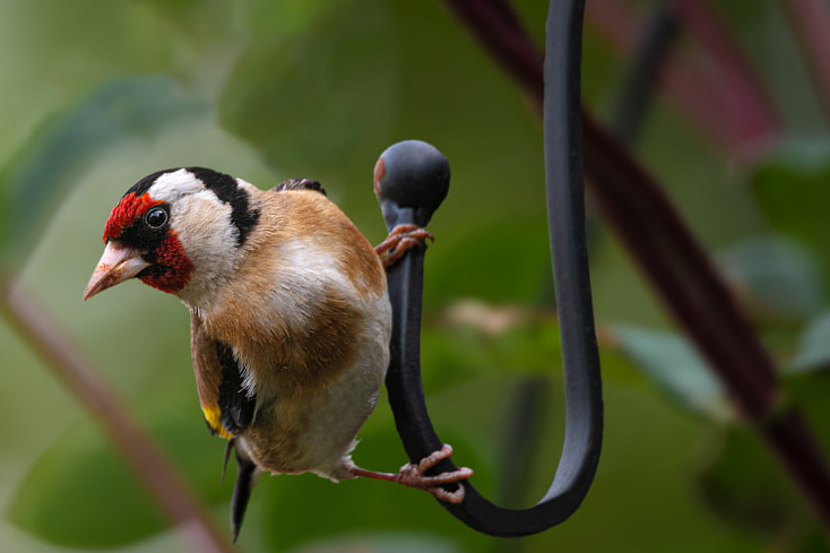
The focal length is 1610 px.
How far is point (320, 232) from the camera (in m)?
0.249
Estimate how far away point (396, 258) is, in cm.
26.4
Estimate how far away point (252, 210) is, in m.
0.250
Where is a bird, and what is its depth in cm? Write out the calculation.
Pixel: (271, 317)
Edges: (164, 171), (449, 501)
Apparent size = sqrt((449 - 164)^2 + (501 - 171)^2) = 436 px
Actual size: about 6.7 cm
Distance = focal length * actual size / apparent size = 1610 * 6.7 / 436 = 24.7 cm
